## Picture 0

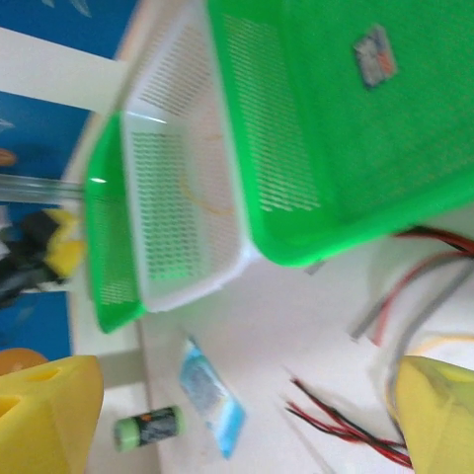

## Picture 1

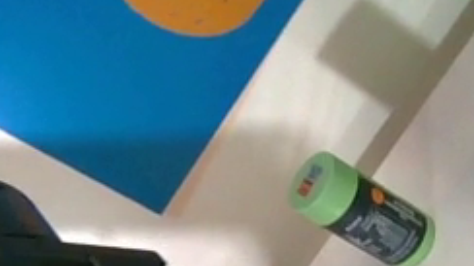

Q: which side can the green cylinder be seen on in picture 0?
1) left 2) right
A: 1)
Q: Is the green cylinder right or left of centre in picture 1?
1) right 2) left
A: 1)
